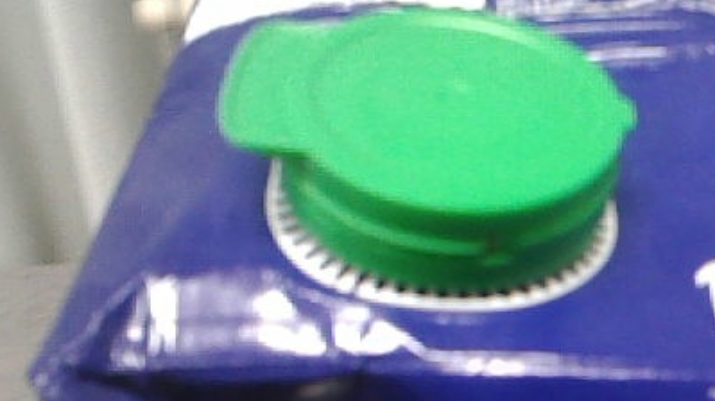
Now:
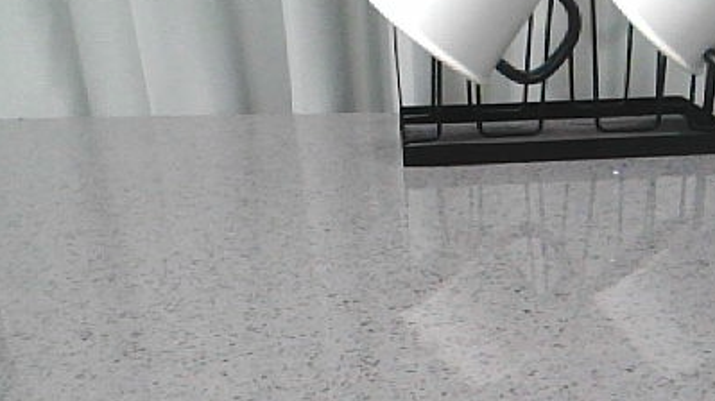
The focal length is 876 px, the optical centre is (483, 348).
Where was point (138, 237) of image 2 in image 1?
out of view
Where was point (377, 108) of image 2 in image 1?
hidden
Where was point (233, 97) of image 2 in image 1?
[9, 240]
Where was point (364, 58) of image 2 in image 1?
hidden
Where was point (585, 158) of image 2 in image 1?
hidden
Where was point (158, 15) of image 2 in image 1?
out of view
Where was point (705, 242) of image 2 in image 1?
out of view
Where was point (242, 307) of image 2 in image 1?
out of view
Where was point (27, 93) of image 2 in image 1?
out of view
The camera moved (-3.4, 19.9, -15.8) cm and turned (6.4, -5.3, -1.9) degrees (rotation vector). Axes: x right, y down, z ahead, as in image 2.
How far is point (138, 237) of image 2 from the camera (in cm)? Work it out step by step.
In image 1: out of view, so can't triangulate
Depth by eye ≈ 46.6 cm
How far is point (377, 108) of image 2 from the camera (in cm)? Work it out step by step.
In image 1: hidden, so can't triangulate
Depth by eye ≈ 75.7 cm
